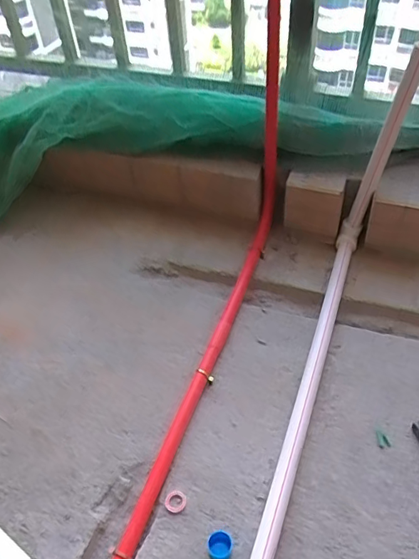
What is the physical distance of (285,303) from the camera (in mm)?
833

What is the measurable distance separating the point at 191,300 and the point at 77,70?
0.456 metres

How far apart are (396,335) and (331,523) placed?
31.7 centimetres

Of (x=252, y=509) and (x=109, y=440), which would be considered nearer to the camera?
(x=252, y=509)

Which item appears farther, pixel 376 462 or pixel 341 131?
pixel 341 131

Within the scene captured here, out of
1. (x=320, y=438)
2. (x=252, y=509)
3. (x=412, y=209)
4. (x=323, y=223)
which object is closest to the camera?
(x=252, y=509)

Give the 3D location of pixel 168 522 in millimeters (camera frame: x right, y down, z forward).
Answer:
(-49, 295, 574)

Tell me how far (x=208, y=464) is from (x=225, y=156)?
497 millimetres

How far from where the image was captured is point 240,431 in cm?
64.9

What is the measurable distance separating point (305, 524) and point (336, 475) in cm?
7.4

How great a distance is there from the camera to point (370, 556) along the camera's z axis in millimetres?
539

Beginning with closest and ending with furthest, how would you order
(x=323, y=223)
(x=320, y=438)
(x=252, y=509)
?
(x=252, y=509) → (x=320, y=438) → (x=323, y=223)

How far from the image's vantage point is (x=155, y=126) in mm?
828

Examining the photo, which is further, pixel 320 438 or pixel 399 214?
pixel 399 214

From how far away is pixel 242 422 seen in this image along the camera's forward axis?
25.84 inches

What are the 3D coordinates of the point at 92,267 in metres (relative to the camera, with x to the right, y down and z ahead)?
(-0.208, -0.021, 0.864)

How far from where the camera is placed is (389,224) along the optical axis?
0.812m

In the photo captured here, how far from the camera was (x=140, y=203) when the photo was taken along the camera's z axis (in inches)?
37.40

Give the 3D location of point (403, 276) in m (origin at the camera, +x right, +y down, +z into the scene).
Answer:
(0.339, -0.005, 0.833)

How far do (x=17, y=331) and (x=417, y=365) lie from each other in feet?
2.055

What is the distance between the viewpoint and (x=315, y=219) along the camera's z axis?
850 mm

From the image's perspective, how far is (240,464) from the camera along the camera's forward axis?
619 millimetres

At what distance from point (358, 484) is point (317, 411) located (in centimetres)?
10.9
